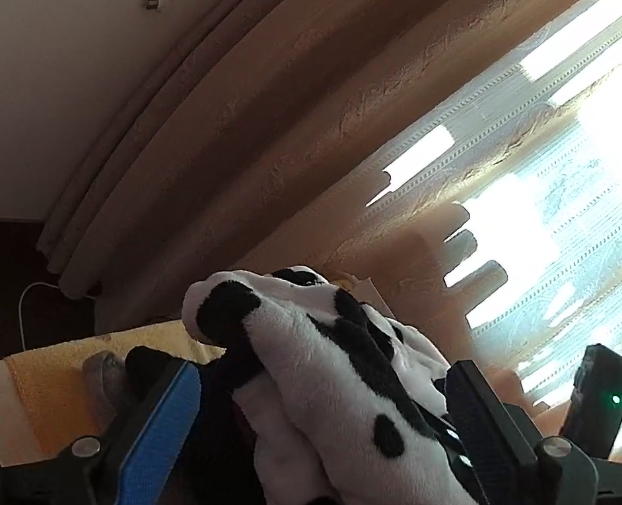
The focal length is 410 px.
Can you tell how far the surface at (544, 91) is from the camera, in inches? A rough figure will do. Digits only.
21
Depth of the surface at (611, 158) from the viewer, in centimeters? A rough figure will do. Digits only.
55
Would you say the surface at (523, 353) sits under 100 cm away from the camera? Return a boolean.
True
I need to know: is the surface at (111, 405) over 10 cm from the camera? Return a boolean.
True
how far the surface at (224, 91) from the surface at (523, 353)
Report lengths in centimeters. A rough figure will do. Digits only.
73
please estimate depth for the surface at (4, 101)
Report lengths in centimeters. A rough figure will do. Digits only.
59
